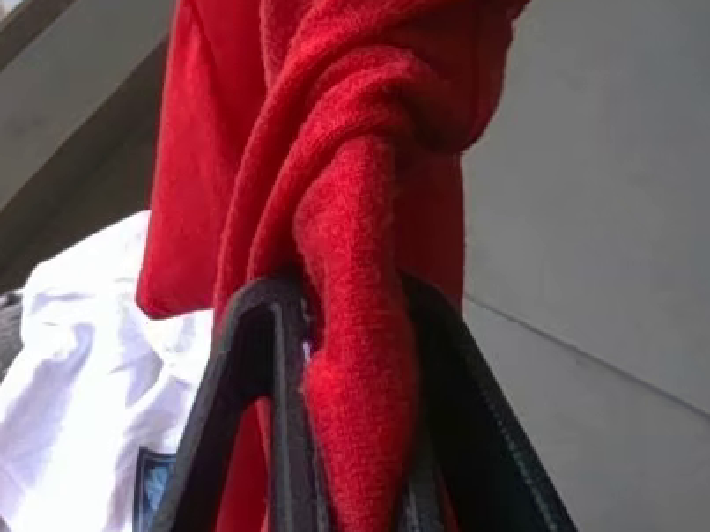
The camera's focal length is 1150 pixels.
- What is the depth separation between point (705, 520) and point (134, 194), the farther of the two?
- 205 mm.
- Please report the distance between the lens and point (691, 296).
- 1194 mm.
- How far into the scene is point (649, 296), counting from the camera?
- 1194 mm.
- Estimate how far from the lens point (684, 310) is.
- 1183 mm.
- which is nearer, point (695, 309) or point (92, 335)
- Point (92, 335).
